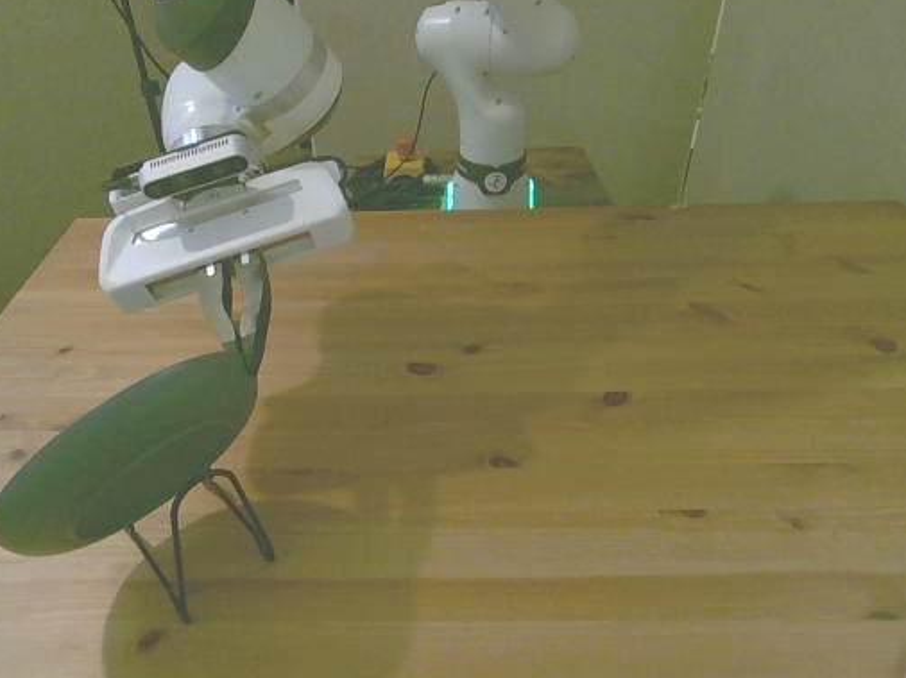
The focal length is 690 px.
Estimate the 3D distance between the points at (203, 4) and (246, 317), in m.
0.235
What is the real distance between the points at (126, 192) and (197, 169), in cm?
6.2
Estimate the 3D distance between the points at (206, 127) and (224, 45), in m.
0.075
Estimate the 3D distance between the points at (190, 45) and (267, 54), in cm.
6.0
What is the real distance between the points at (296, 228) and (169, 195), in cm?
11.4
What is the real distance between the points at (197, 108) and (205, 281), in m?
0.175
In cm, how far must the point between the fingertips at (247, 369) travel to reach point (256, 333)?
2.5
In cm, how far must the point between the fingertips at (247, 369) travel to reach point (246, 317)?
3.7
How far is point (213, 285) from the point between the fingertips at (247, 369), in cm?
7.5
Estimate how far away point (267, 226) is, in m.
0.533
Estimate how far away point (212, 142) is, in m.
0.568
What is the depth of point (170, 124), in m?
0.610
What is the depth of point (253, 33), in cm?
54.0
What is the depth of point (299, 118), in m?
0.608
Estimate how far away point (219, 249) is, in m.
0.527
